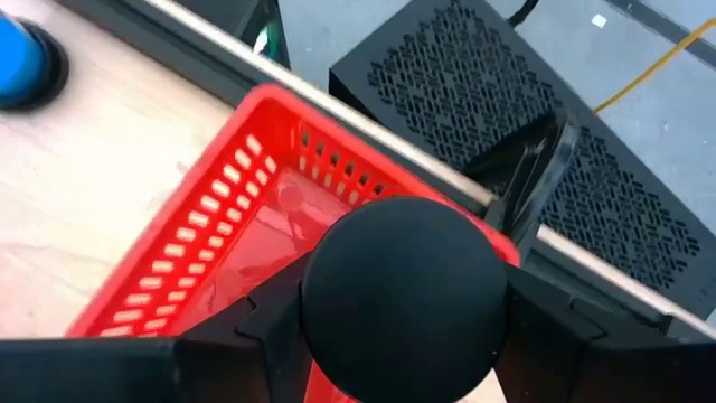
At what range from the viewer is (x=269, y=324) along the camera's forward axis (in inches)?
2.51

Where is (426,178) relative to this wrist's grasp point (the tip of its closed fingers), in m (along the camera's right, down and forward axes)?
(0.022, -0.030, 0.067)

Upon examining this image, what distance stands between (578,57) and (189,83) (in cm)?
132.3

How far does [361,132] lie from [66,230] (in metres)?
0.147

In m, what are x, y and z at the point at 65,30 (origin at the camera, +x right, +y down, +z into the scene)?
(-0.148, -0.087, 0.180)

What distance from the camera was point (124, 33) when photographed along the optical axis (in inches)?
6.69

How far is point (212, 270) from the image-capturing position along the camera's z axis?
169mm

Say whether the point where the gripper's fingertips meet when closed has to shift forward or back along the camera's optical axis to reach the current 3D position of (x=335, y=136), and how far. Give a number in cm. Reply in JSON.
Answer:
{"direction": "forward", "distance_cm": 1.9}

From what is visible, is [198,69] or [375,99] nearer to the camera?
[198,69]

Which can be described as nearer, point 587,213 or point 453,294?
point 453,294

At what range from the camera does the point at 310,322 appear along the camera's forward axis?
0.077 meters

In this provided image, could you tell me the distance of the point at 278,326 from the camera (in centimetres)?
6.6

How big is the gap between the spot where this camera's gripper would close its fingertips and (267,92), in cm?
7.3

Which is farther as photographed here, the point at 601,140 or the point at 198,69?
the point at 601,140

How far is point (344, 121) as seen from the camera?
6.76 inches

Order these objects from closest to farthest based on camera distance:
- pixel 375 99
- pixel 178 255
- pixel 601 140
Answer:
pixel 178 255 < pixel 375 99 < pixel 601 140

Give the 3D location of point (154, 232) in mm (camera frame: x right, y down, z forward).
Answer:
(-67, 10, 118)

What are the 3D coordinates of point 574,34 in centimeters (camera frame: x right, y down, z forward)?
(69.8, -55.0, 116.6)

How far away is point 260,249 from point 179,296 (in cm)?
3.9

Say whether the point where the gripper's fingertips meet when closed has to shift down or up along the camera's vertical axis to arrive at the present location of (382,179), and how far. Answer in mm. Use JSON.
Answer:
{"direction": "up", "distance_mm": 27}

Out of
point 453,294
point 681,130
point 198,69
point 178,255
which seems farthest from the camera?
point 681,130

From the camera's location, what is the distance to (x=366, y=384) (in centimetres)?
7.4

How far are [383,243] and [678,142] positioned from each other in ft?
5.036

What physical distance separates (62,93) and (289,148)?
12.2 centimetres

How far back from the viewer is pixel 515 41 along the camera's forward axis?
0.506 m

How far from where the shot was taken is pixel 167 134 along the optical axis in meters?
0.178

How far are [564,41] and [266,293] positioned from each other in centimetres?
138.9
